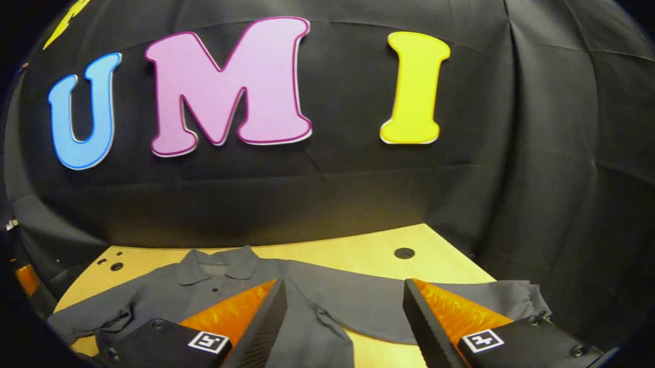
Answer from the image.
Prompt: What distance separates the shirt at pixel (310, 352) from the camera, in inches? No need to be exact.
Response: Roughly 11 in from the viewpoint.

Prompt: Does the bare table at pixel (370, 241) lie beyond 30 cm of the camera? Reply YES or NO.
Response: YES

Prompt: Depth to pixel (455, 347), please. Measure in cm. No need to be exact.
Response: Close to 6 cm.

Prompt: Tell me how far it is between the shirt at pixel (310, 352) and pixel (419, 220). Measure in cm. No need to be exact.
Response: Estimated: 53 cm.

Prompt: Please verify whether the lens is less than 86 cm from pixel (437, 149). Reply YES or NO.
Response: YES

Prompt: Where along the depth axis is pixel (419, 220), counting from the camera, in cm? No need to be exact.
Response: I'd estimate 68 cm.

